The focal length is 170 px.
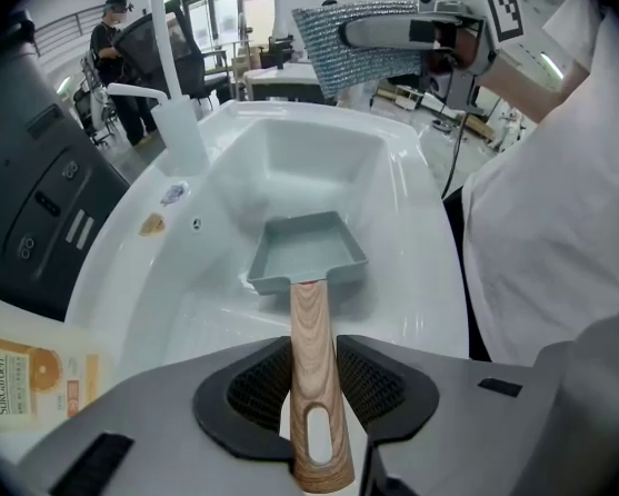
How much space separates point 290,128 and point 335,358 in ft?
1.323

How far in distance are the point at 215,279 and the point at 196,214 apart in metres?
0.102

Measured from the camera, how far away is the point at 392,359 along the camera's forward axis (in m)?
0.066

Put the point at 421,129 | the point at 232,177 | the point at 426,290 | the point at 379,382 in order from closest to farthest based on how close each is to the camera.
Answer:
the point at 379,382 < the point at 426,290 < the point at 232,177 < the point at 421,129

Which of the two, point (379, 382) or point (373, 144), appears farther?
point (373, 144)

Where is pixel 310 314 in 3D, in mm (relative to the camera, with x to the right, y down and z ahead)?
(1, 49, 119)

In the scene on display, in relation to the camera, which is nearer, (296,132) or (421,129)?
(296,132)

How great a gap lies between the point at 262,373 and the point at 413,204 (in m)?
0.246

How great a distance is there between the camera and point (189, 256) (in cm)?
21.2

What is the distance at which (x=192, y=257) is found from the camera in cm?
21.8

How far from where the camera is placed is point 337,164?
0.357m

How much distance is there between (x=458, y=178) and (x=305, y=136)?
1.814m

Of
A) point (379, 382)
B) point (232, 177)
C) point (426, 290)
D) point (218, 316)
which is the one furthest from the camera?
point (232, 177)

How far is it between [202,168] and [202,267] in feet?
0.513

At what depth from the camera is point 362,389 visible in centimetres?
7.3

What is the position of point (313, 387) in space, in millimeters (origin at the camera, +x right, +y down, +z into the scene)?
(3, 92, 90)

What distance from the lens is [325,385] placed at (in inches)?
3.58

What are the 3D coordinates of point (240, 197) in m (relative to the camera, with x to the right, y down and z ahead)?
(-0.137, -0.102, 0.317)

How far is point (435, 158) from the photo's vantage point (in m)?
1.476

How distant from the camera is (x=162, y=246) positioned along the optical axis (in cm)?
17.0

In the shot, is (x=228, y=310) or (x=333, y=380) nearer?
(x=333, y=380)

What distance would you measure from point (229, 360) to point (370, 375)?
71 millimetres

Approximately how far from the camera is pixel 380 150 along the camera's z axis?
29.3cm
